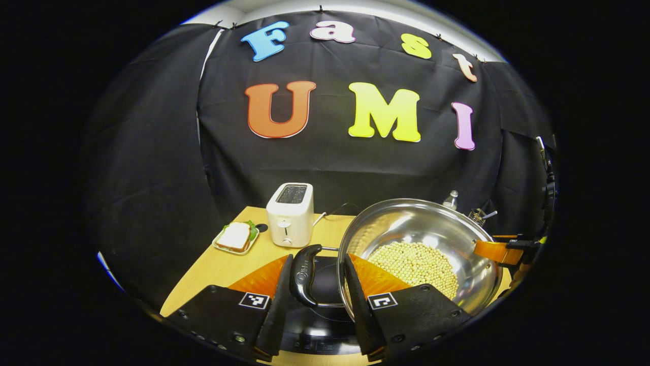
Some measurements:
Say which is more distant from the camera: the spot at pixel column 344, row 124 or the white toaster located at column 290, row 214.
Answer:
the spot at pixel column 344, row 124
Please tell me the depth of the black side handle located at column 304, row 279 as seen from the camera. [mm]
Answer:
roughly 104 millimeters
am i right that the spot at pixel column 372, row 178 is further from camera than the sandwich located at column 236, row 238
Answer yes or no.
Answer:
yes
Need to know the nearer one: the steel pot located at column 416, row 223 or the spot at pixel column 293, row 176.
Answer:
the steel pot located at column 416, row 223
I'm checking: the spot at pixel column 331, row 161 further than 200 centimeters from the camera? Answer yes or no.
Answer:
no
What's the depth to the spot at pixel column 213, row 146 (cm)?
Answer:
roughly 59.1 centimeters
